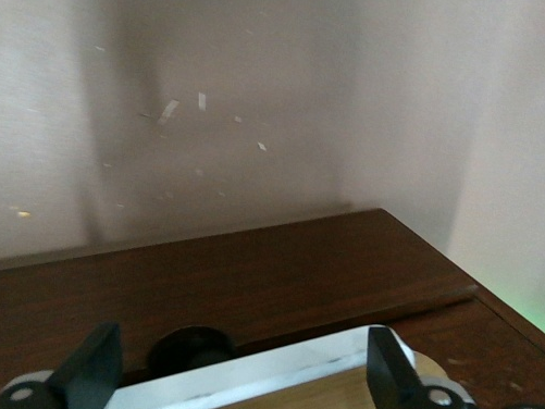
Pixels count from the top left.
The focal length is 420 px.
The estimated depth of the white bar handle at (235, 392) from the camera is 145 mm.
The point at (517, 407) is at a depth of 103 mm.
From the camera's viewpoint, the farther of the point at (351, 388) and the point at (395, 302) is the point at (395, 302).
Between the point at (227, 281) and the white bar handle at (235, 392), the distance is 96 mm.
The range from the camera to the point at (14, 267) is 253 mm.
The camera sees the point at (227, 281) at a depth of 238 mm.
